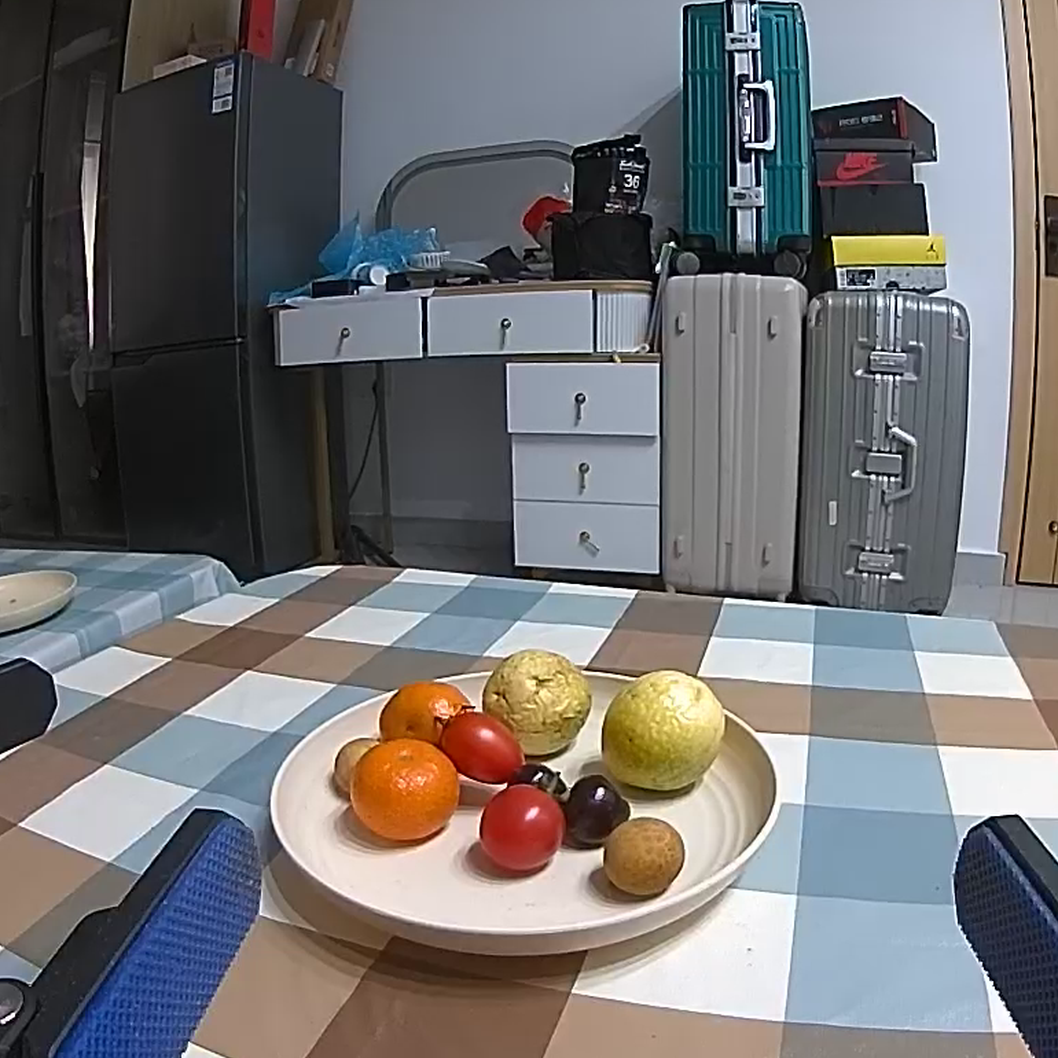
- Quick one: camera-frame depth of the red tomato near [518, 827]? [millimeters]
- 288 mm
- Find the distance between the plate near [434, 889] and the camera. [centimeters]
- 28.5 cm
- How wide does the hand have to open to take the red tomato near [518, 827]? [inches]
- 1.2 in
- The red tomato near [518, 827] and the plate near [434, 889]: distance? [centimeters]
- 3.9 cm
